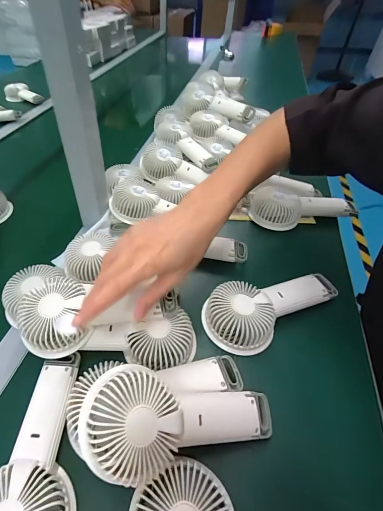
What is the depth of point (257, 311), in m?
0.358
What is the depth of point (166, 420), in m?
0.249
